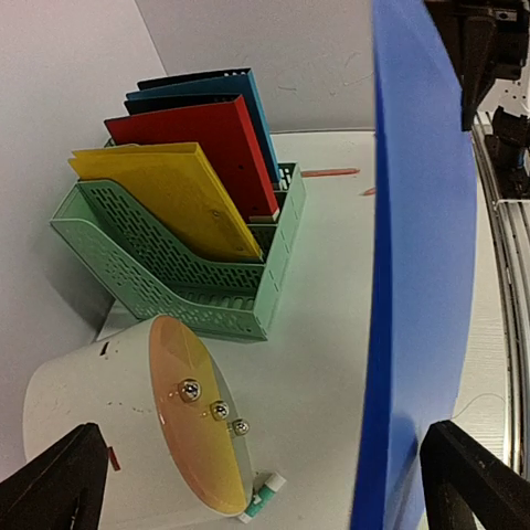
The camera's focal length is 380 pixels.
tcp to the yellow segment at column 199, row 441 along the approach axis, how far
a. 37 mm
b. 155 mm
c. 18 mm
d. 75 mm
b
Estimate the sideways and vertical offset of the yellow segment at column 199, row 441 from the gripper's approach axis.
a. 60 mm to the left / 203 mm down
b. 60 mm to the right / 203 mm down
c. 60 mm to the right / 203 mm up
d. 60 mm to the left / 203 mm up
a
